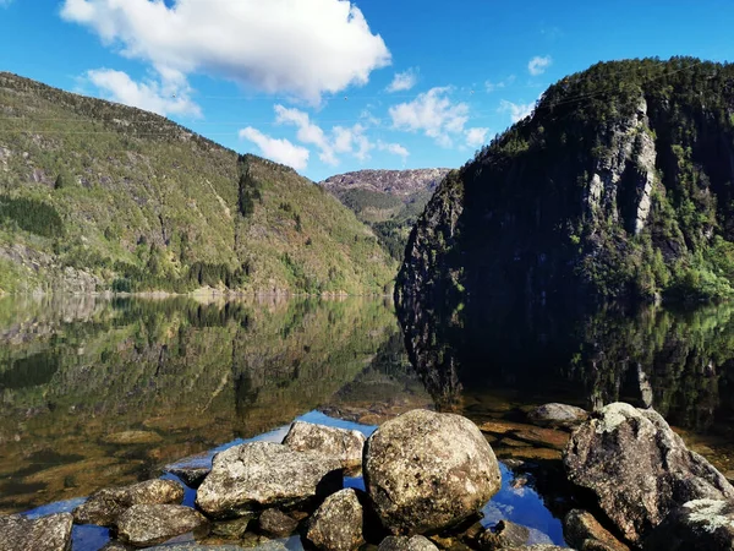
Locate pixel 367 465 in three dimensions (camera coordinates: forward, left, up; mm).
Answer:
(13047, -17, -5214)

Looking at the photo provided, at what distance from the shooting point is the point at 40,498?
570 inches

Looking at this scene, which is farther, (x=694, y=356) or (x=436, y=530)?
(x=694, y=356)

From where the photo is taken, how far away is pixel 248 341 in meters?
56.5

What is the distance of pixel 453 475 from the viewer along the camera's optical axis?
12.6 metres

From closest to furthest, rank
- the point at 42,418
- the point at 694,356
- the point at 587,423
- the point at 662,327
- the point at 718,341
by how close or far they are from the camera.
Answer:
the point at 587,423 < the point at 42,418 < the point at 694,356 < the point at 718,341 < the point at 662,327

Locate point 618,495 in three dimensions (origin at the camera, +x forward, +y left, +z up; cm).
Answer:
(1275, -673, -588)

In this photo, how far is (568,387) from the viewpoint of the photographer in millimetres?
30891

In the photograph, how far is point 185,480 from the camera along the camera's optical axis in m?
16.0

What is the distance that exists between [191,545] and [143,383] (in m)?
21.9

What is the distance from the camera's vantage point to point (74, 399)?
27.0 m

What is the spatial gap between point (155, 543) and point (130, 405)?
621 inches

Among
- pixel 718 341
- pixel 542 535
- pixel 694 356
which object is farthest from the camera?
pixel 718 341

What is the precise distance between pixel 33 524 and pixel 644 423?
16962mm

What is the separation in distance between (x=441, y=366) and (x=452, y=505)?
93.2 ft

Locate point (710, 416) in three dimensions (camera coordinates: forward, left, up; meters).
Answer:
(23.30, -16.79, -6.91)

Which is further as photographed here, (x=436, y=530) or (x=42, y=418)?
(x=42, y=418)

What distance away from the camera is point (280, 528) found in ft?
42.8

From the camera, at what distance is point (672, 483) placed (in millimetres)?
12477

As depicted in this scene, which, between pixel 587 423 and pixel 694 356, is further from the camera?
pixel 694 356

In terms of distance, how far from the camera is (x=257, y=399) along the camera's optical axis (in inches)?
1114

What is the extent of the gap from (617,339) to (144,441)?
2047 inches

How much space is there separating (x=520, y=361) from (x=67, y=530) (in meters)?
36.9
